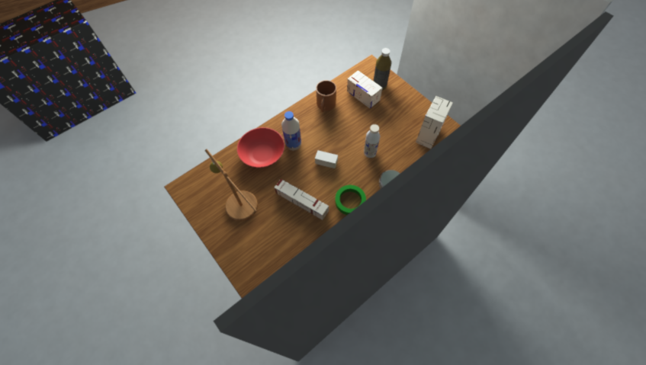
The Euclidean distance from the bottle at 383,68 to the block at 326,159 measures 0.43 m.
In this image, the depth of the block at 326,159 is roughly 1.30 m.
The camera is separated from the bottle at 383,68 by 1.39 m.
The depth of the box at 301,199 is 1.23 m.
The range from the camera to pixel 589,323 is 1.92 m.
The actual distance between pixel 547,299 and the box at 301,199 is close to 1.61 m.
